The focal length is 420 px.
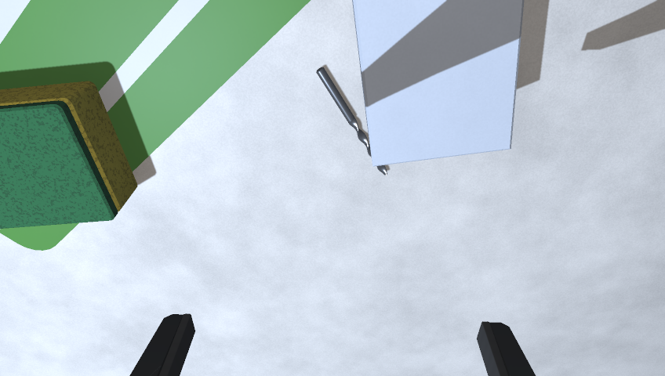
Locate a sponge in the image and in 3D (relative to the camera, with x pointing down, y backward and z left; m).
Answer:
(59,157), at (-0.013, -0.185, 0.121)

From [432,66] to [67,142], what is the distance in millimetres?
155

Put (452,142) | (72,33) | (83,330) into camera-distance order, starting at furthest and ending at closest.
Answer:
(83,330)
(72,33)
(452,142)

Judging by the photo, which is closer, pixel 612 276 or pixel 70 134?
pixel 70 134

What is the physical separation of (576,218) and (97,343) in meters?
0.335

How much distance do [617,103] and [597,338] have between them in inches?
7.23

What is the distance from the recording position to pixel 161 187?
232 mm

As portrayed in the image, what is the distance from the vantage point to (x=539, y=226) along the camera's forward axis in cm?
24.4

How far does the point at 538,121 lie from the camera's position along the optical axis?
20.8cm

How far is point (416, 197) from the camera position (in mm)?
234

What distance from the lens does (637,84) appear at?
197 mm

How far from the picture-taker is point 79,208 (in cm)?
20.0

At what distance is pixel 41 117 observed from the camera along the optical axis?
175 millimetres

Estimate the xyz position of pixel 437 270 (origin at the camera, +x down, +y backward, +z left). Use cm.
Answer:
(5.2, -26.4, -6.6)

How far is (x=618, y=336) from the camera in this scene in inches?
11.69

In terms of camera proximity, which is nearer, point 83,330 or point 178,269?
point 178,269

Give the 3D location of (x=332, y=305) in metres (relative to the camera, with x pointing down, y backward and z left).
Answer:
(0.080, -0.283, 0.000)

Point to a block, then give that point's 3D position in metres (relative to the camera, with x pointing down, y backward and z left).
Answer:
(437, 76), at (-0.040, -0.148, -0.037)

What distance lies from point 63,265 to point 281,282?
138 mm
